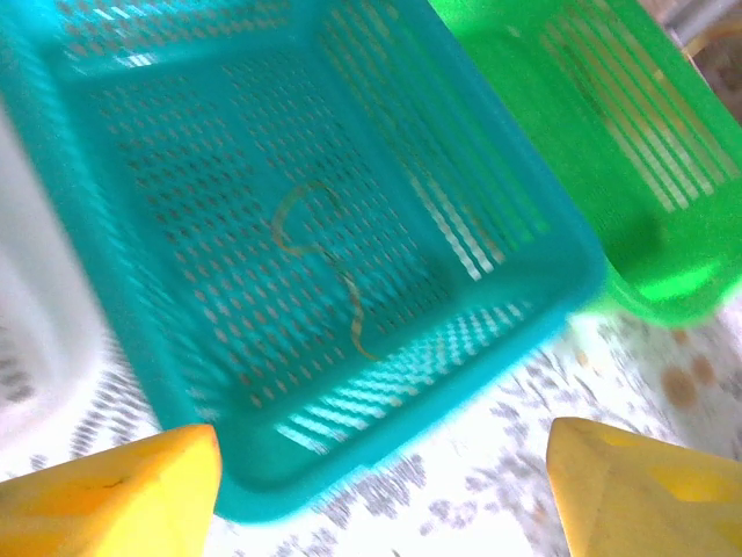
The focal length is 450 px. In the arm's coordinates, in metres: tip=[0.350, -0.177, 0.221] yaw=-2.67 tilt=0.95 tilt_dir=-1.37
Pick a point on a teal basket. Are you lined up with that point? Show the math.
Teal basket: pixel (289, 475)
Where the gripper would land if lowered vertically: (297, 469)
Error right in the picture ≈ -0.002 m
Error up in the picture ≈ -0.002 m
Picture right, in the arm's axes = (cos(yaw), sin(yaw)) = (cos(-2.67), sin(-2.67)) = (-0.891, -0.454)
Picture up, in the arm's axes = (-sin(yaw), cos(yaw)) = (0.454, -0.891)
Move = error right × picture right + error up × picture up = -0.002 × (-0.891, -0.454) + (-0.002) × (0.454, -0.891) = (0.001, 0.003) m
Target = tip + move = (0.350, -0.177) + (0.001, 0.003) = (0.351, -0.174) m
Distance to move = √(0.001² + 0.003²) = 0.003 m
Lined up (within 0.02 m)? 0.003 < 0.02, so yes
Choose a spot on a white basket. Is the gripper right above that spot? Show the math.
White basket: pixel (35, 325)
Where the gripper would land if lowered vertically: (297, 469)
Error right in the picture ≈ -0.136 m
Error up in the picture ≈ 0.078 m
Picture right, in the arm's axes = (cos(yaw), sin(yaw)) = (cos(-2.67), sin(-2.67)) = (-0.891, -0.454)
Picture up, in the arm's axes = (-sin(yaw), cos(yaw)) = (0.454, -0.891)
Move = error right × picture right + error up × picture up = -0.136 × (-0.891, -0.454) + 0.078 × (0.454, -0.891) = (0.157, -0.008) m
Target = tip + move = (0.350, -0.177) + (0.157, -0.008) = (0.507, -0.185) m
Distance to move = √(0.157² + (-0.008)²) = 0.157 m
Lined up (within 0.02 m)? 0.157 ≥ 0.02, so no
